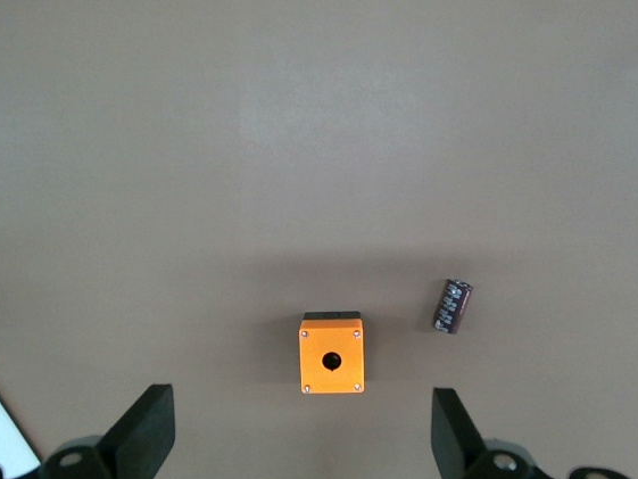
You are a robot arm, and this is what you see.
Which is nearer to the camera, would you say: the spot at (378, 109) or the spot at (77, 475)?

the spot at (77, 475)

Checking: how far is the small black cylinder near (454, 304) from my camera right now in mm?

approx. 524 millimetres

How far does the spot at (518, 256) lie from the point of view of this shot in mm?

approx. 533 millimetres

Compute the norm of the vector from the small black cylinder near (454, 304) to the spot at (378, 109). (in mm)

approx. 249 millimetres

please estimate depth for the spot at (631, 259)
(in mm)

approx. 526 millimetres

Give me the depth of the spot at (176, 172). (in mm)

approx. 540 millimetres

